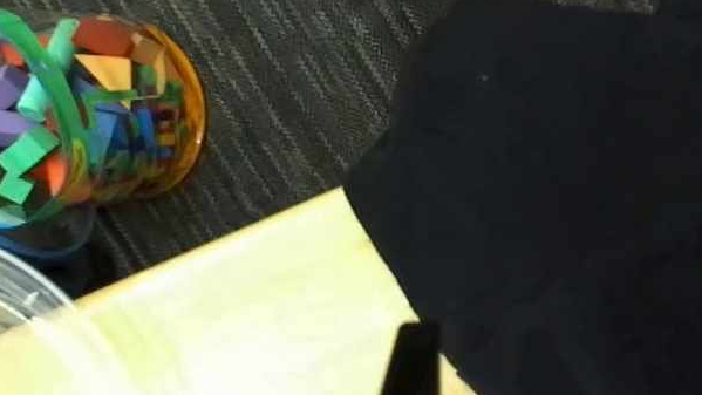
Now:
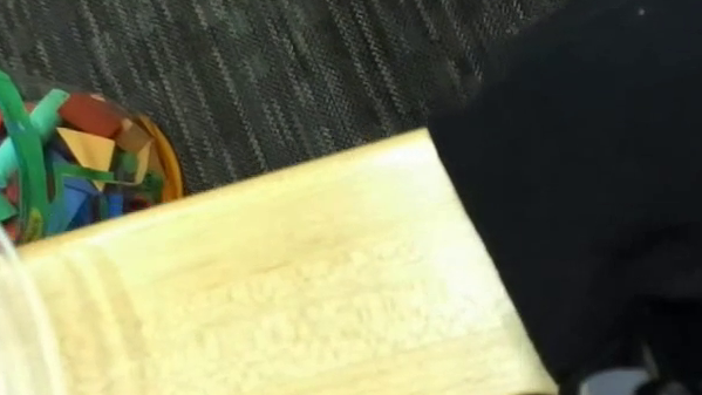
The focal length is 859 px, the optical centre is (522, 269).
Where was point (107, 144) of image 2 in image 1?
[123, 63]
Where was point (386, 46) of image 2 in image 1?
out of view
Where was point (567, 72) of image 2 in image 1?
[427, 146]
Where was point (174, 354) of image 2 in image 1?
[202, 361]
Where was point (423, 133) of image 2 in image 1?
[338, 195]
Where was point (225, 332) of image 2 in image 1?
[233, 344]
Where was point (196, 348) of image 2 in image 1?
[216, 356]
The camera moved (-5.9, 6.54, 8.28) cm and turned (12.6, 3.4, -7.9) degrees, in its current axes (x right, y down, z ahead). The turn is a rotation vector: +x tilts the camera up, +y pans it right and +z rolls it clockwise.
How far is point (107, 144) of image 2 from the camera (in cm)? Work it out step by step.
Same point in image 1: (123, 63)
Lens distortion: small
With the camera's turn undone = (123, 63) rotated by (-12.6, -3.4, 7.9) degrees = (94, 197)
Parallax in y = 197 - 144 = 53 px
Pixels from centre = 197 - 269 = -72 px
Depth = (focal length · move down - pixels from centre · move ahead) / parallax = (859 · 6.54 - (-72) · 8.28) / 53 = (5617.86 - (-596.16)) / 53 = 6214.02 / 53 = 117.2 cm
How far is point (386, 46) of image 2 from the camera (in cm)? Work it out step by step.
Same point in image 1: out of view, so can't triangulate
Depth by eye ≈ 125.0 cm
